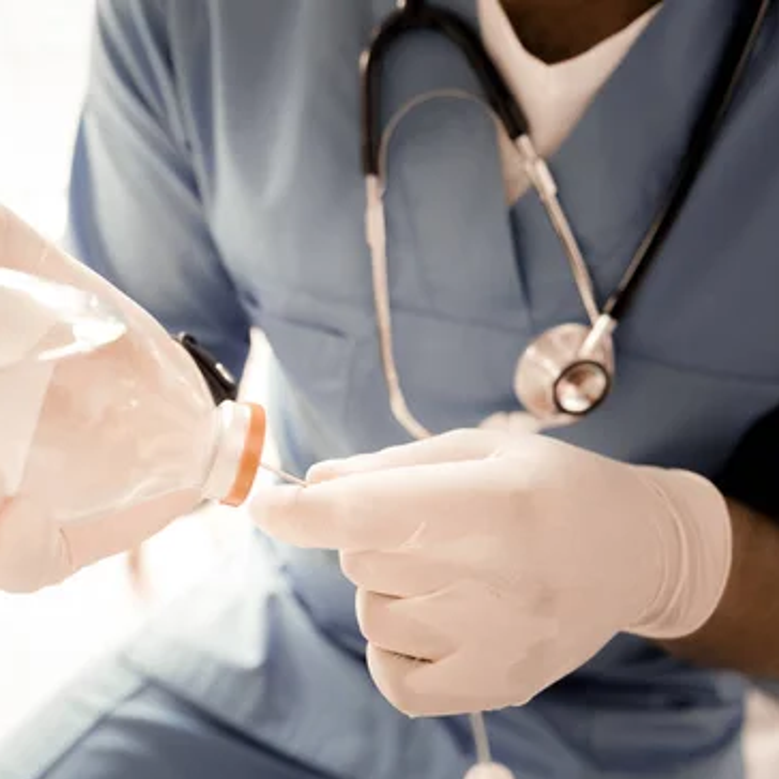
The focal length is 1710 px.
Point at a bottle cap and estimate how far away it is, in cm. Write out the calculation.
Position in the image: (236, 452)
Endpoints: (225, 503), (247, 403)
Apparent size = sqrt((247 - 225)^2 + (503 - 403)^2) = 102 px
Physical size ≈ 3.4 cm
Depth = focal length * physical size / apparent size = 1710 * 3.4 / 102 = 57.0 cm
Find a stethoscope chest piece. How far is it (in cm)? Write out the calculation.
Position in the image: (566, 373)
Endpoints: (527, 409), (606, 334)
Apparent size = sqrt((606 - 527)^2 + (409 - 334)^2) = 109 px
Physical size ≈ 4.2 cm
Depth = focal length * physical size / apparent size = 1710 * 4.2 / 109 = 65.9 cm
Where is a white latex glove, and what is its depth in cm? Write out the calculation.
Position in the image: (506, 559)
Endpoints: (257, 521), (728, 559)
Apparent size = sqrt((728 - 257)^2 + (559 - 521)^2) = 473 px
Physical size ≈ 17.0 cm
Depth = focal length * physical size / apparent size = 1710 * 17.0 / 473 = 61.5 cm
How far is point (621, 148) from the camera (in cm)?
64.8
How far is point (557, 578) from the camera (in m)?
0.615
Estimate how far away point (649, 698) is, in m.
0.776
